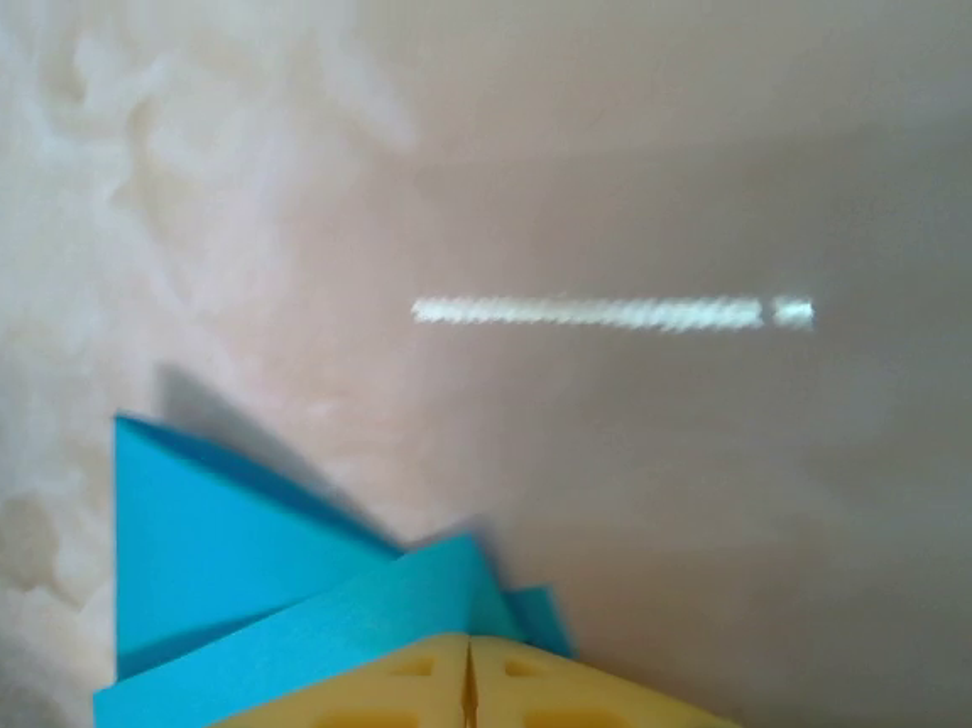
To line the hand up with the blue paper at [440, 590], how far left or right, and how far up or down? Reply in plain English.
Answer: It needs 0.5 cm left and 0.9 cm up.
